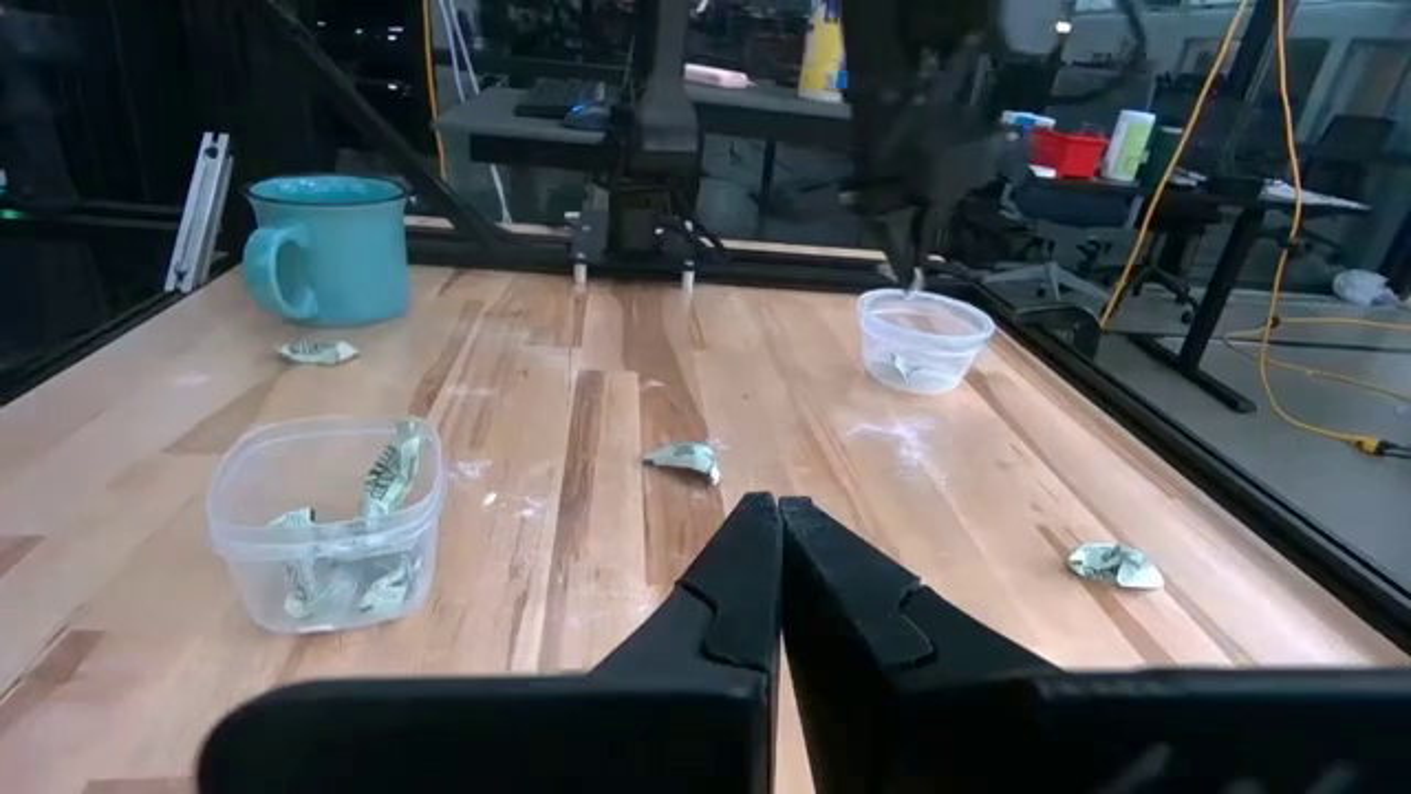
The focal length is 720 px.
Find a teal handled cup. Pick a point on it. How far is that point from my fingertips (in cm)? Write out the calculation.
Where the fingertips would meet: at (787, 522), depth ~ 10.9 cm
Teal handled cup: at (325, 245), depth ~ 51.3 cm
Forward = object depth - fingertip depth = 51.3 - 10.9 = 40.4 cm
Right of the fingertips ~ -29.4 cm
Down from the fingertips ~ -13.0 cm
Total distance = sqrt(forward**2 + right**2 + down**2) = sqrt(40.4**2 + (-29.4)**2 + (-13.0)**2) = 51.6 cm
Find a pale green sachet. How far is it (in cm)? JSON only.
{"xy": [305, 351], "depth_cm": 50.0}
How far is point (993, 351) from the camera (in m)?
0.66
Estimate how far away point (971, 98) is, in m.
0.43
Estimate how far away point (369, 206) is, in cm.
52.5
